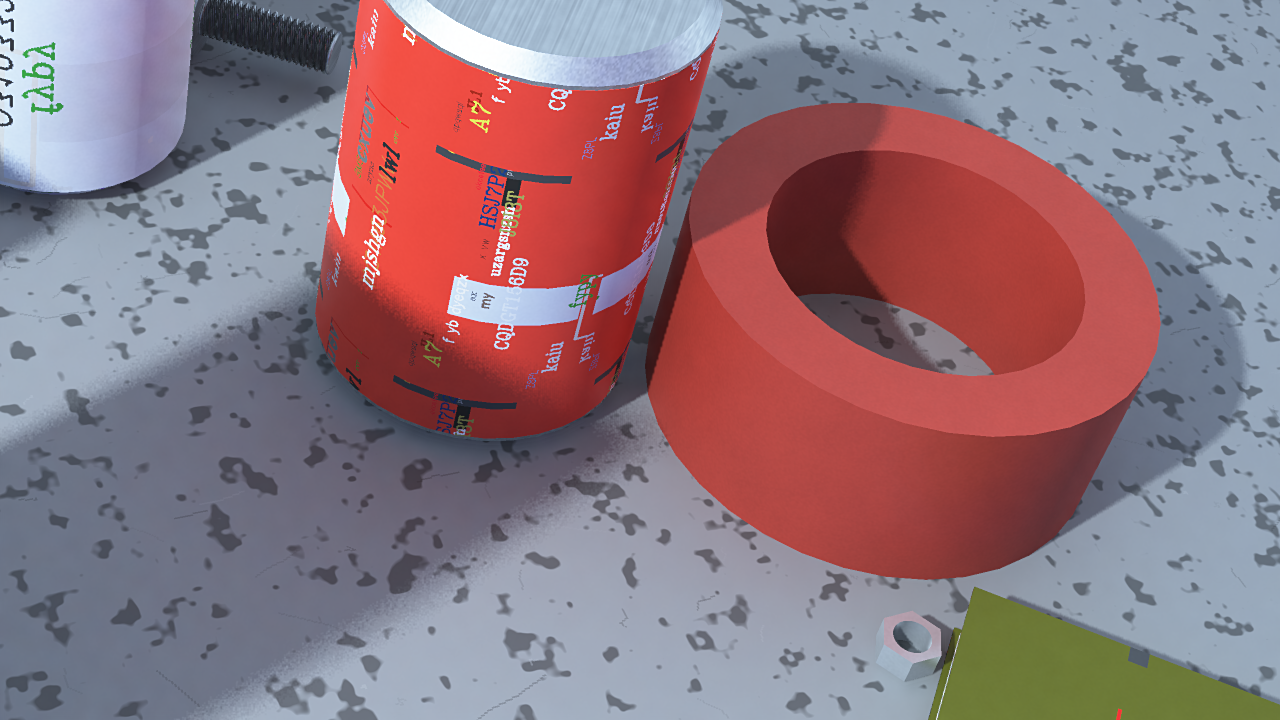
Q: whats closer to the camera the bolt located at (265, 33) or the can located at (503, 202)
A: can
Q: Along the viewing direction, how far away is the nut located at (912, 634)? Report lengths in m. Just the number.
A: 0.483
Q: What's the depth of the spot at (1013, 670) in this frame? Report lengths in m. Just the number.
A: 0.465
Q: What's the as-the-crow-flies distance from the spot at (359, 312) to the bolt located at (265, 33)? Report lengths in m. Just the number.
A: 0.118
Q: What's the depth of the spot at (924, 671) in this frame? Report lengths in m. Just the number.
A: 0.477
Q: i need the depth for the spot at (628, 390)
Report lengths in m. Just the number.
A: 0.523
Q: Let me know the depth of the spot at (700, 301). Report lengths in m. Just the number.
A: 0.487
